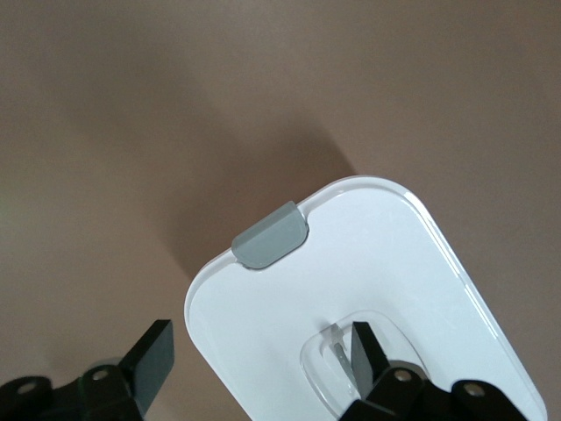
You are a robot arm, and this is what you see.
Prompt: If this photo were flipped left-to-right, would the grey latch be to the left or right of the lid?
(a) left
(b) right
Response: b

Prompt: Is the x-value of the lid larger than that of the grey latch in the image?
(a) yes
(b) no
Response: a

